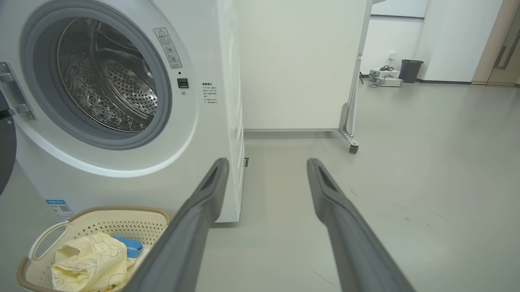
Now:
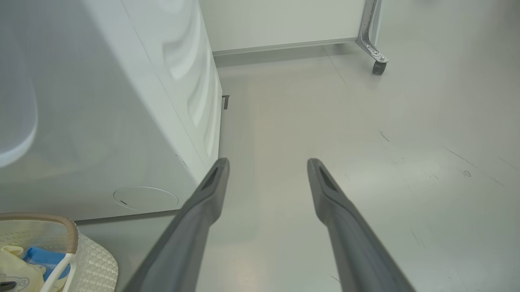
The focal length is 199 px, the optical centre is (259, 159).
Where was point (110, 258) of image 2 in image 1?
hidden
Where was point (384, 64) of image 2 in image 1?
[356, 147]
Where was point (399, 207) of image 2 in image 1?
hidden
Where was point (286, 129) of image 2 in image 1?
[288, 182]
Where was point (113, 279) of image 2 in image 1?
hidden
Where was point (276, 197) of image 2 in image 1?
[279, 222]
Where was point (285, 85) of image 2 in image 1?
[288, 155]
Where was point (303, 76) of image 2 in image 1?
[301, 150]
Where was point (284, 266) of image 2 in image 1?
[283, 262]
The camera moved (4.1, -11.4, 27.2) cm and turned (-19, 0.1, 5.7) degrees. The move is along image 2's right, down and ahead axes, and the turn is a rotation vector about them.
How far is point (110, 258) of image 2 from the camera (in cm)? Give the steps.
In image 1: hidden, so can't triangulate
Depth by eye ≈ 36.8 cm
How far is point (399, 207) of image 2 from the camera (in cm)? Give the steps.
In image 1: hidden, so can't triangulate
Depth by eye ≈ 43.3 cm
